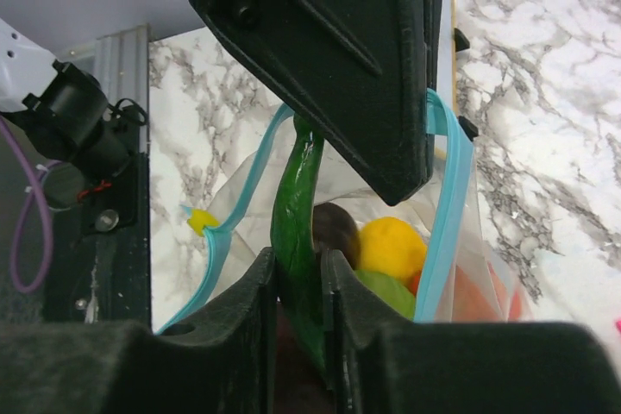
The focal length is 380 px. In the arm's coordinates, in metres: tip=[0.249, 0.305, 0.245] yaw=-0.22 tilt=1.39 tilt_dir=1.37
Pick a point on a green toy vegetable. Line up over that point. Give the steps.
Green toy vegetable: pixel (291, 235)
Going straight down, the gripper lands at: (303, 255)
Offset right in the image ≈ -0.001 m
Offset up in the image ≈ 0.000 m
Image right, in the arm's axes = (cos(yaw), sin(yaw)) = (cos(-0.22), sin(-0.22)) = (0.976, -0.218)
Image up, in the arm's axes = (-sin(yaw), cos(yaw)) = (0.218, 0.976)
Move = offset right × image right + offset up × image up = -0.001 × (0.976, -0.218) + 0.000 × (0.218, 0.976) = (-0.001, 0.000) m
New position = tip + move = (0.249, 0.305) + (-0.001, 0.000) = (0.248, 0.305) m
Length of the move = √((-0.001)² + 0.000²) = 0.001 m
Already lined up (within 0.02 m)? 0.001 < 0.02, so yes
